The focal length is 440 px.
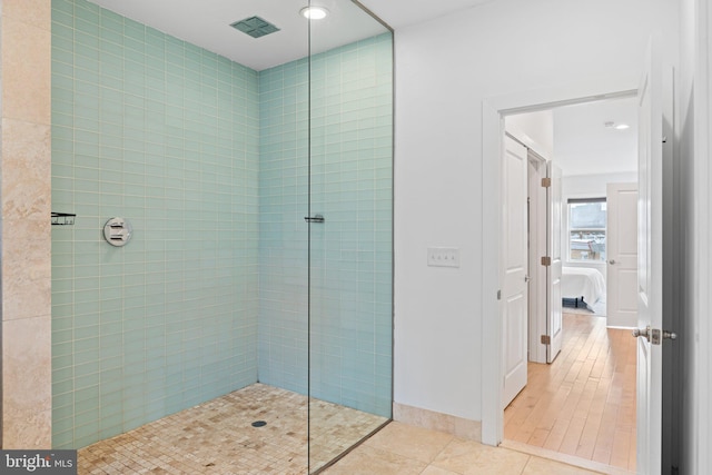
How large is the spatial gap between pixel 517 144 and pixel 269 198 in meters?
2.04

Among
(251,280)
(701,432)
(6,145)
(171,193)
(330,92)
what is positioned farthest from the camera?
(251,280)

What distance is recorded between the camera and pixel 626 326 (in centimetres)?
620

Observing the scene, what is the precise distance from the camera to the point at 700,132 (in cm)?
122

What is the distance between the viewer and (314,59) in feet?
8.01

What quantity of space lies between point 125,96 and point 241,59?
103cm

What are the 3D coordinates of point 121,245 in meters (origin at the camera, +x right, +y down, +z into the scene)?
(-1.46, 0.05, 2.73)

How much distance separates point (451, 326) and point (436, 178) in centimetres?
93

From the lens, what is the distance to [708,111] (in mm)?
1191

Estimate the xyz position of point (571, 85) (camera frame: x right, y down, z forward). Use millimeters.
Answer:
(1158, -820, 2348)

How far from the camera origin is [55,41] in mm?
2396

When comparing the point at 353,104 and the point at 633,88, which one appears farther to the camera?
the point at 353,104

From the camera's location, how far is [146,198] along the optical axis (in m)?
2.89

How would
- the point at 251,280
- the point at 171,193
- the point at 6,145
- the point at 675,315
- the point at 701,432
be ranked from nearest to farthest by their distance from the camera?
the point at 701,432, the point at 6,145, the point at 675,315, the point at 171,193, the point at 251,280

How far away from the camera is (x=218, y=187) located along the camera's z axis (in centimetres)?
340

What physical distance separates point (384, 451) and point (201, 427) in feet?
4.03

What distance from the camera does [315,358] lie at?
8.20 feet

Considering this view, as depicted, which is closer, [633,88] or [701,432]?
[701,432]

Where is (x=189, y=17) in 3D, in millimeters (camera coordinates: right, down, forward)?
(-1060, -1404, 2781)

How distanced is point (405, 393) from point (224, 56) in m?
2.83

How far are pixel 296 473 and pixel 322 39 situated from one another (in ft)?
7.74

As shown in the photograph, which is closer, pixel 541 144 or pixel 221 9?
pixel 221 9

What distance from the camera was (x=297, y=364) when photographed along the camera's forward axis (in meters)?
3.41
